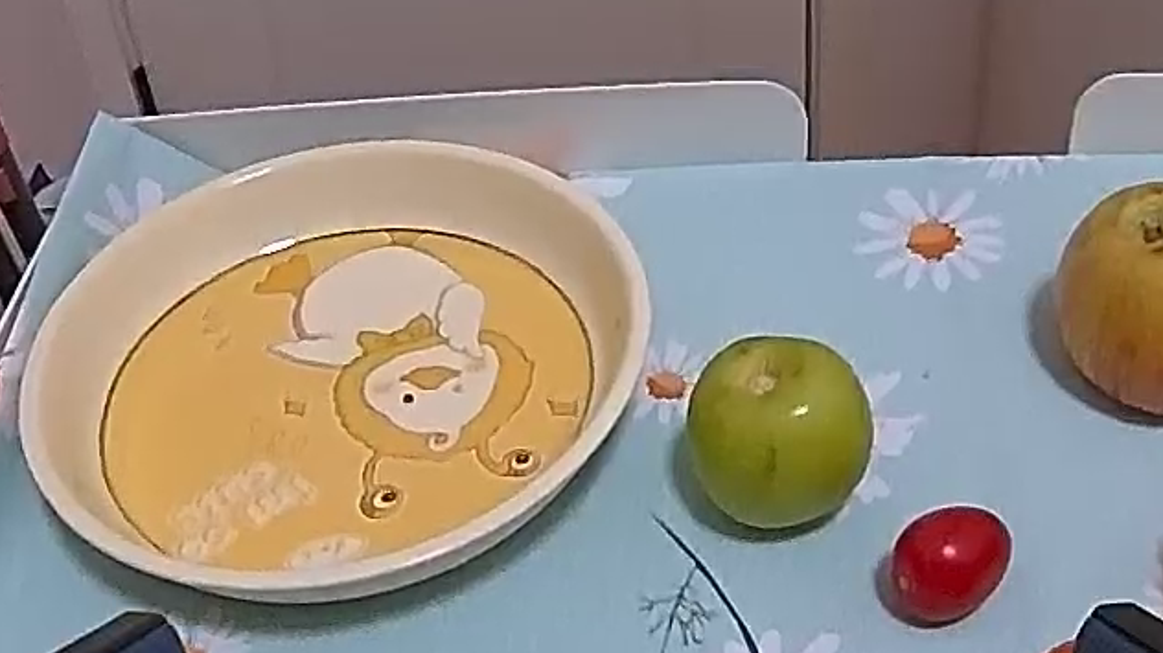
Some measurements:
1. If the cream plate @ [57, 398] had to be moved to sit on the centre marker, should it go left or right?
right
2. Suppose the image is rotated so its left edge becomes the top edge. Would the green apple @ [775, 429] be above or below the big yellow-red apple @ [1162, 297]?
above
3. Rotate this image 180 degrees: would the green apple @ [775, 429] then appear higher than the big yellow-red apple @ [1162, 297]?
yes
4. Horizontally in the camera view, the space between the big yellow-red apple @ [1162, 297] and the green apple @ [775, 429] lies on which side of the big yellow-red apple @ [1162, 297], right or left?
left
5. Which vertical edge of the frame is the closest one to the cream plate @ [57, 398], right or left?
left
